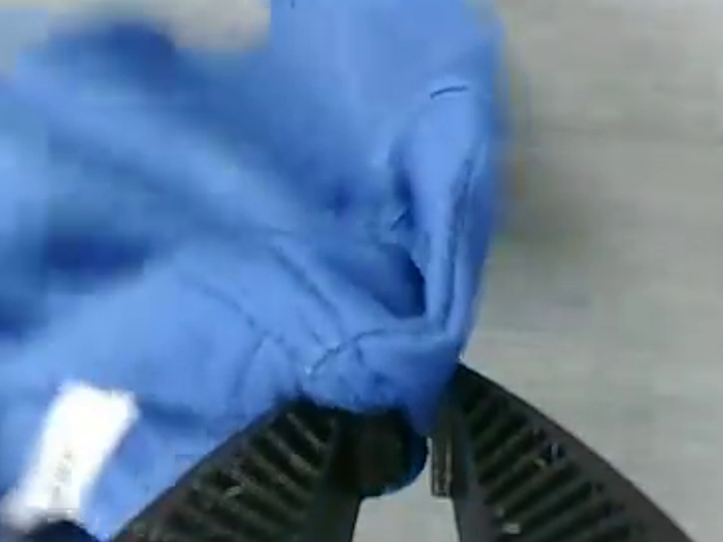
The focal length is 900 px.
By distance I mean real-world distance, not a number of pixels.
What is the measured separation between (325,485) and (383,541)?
134mm

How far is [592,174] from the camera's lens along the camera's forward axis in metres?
0.225

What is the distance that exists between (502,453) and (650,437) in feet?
0.426

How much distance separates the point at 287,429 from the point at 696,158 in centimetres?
14.9

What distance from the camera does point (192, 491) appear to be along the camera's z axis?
10.1cm

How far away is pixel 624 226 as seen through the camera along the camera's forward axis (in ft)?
0.734

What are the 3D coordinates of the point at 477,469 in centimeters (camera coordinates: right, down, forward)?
(1.3, 2.3, 10.4)

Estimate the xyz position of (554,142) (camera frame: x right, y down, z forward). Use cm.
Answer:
(4.9, -3.3, 22.7)

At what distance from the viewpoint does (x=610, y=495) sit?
9.7 cm

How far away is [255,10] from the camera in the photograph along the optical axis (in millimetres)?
238

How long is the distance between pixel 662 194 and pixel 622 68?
34mm

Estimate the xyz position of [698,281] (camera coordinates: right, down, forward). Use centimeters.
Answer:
(8.4, 0.3, 22.1)

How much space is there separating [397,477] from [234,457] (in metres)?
0.024

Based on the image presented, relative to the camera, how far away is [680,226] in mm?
222

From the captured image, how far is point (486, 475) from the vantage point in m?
0.103

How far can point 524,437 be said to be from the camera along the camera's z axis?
10.9 cm

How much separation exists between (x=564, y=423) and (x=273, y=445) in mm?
131

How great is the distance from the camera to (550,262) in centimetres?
22.7
